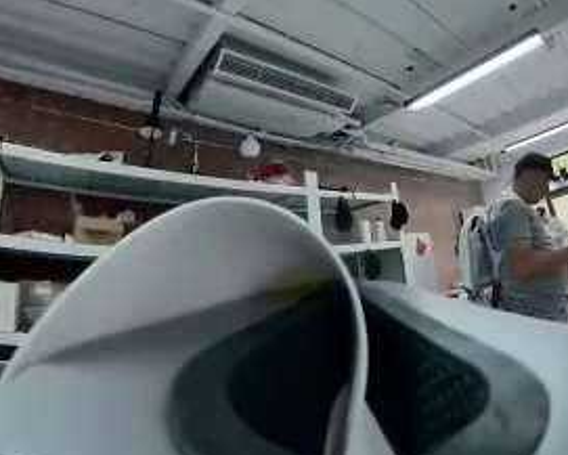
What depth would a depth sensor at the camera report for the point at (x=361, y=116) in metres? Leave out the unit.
3.12
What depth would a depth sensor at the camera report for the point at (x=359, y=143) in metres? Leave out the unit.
3.21
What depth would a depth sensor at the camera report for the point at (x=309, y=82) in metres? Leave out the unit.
2.24
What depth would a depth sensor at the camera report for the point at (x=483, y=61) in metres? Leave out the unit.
1.72
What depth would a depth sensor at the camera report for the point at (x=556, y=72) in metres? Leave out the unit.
2.29
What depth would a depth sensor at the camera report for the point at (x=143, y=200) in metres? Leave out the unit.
2.23
